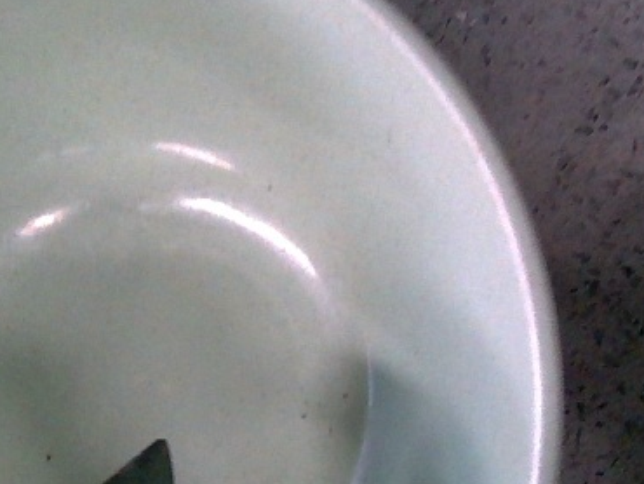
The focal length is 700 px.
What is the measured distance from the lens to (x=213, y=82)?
0.12 metres

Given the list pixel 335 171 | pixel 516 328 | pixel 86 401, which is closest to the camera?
pixel 516 328

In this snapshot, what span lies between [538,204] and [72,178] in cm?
8.9

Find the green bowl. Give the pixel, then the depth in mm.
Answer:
(150,315), 140 mm

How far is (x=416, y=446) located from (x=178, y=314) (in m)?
0.06

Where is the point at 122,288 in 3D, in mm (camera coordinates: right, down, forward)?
(-40, 10, 142)

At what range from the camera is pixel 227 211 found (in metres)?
0.14

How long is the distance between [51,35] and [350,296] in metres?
0.07

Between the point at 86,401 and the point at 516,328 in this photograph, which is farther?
the point at 86,401

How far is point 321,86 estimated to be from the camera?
99 mm

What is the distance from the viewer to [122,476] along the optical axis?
0.292ft

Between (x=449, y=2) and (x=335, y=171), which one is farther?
(x=449, y=2)

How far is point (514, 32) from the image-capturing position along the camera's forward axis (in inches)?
5.52

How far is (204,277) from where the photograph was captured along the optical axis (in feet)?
0.46

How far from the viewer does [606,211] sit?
0.427 feet

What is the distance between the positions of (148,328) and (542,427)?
9.1 cm

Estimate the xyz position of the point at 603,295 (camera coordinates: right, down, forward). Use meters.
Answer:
(0.053, 0.010, 0.127)

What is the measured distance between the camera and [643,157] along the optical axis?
0.13 m
